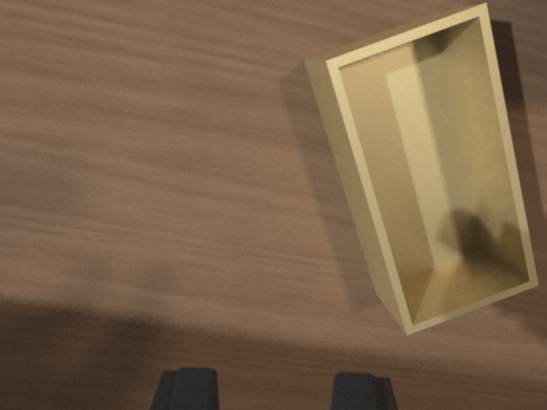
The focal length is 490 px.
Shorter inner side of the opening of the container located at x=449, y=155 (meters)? 0.063 m
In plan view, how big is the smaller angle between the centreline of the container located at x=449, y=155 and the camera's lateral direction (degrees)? 71 deg
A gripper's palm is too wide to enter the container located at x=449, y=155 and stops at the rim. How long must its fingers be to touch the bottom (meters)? 0.044 m
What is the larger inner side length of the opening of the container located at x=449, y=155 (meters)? 0.131 m
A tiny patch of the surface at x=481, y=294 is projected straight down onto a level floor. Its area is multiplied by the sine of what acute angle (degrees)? 1 deg
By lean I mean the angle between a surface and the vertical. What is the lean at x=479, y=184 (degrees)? 0 deg
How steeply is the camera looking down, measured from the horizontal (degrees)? 72 deg
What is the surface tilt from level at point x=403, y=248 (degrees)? 0 deg
